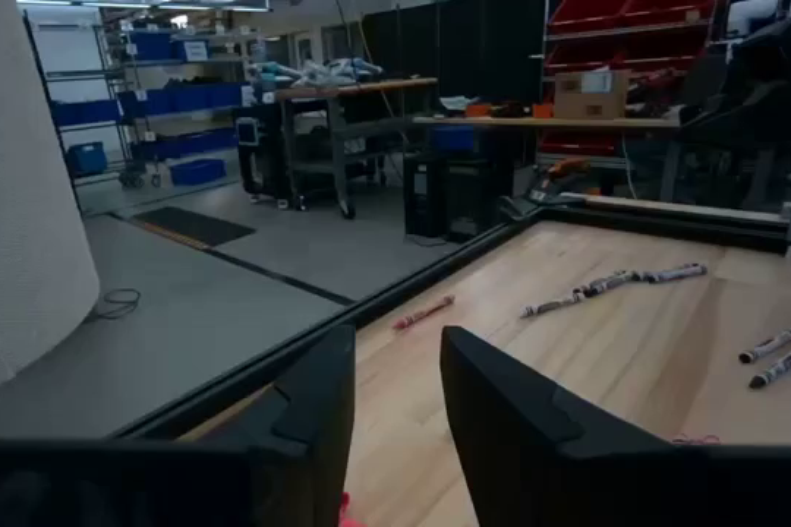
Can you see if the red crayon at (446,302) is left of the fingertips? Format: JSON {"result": false}
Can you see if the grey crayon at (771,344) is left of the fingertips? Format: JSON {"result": false}
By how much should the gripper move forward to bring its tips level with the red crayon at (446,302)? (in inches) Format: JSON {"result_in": 14.9}
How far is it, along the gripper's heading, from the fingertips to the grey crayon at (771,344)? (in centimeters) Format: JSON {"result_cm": 25.8}
